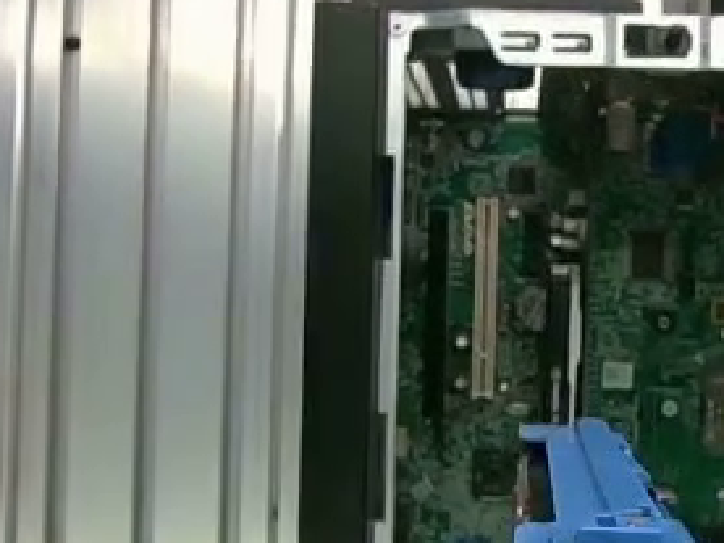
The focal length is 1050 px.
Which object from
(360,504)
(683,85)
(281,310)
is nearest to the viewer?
(360,504)

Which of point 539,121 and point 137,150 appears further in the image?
point 137,150

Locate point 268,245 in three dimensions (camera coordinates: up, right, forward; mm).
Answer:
(12, -41, 490)

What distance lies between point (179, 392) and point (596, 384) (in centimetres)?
19.0

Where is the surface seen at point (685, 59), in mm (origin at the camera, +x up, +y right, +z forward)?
(62, 94, 294)

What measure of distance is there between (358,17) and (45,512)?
11.92 inches

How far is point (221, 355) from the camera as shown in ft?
1.613

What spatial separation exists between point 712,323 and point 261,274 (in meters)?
0.205

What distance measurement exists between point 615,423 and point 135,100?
263mm

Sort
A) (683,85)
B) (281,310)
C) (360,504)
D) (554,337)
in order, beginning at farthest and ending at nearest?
(281,310) > (554,337) > (683,85) > (360,504)

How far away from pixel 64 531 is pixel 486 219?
24.1 centimetres

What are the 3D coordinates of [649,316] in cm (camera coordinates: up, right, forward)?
(-2.0, 12.6, 44.4)

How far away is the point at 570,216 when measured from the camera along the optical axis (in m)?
0.447

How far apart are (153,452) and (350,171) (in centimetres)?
23.8

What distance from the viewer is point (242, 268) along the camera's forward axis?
1.613 ft

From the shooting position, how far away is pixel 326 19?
30.8 centimetres

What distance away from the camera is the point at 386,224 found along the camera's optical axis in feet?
1.010

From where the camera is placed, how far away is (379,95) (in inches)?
12.10

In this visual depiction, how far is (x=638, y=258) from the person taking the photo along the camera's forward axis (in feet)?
1.460

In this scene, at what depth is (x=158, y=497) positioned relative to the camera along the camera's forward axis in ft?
1.620

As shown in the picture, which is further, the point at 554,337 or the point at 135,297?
the point at 135,297

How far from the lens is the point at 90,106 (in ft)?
1.658

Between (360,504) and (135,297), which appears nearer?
(360,504)
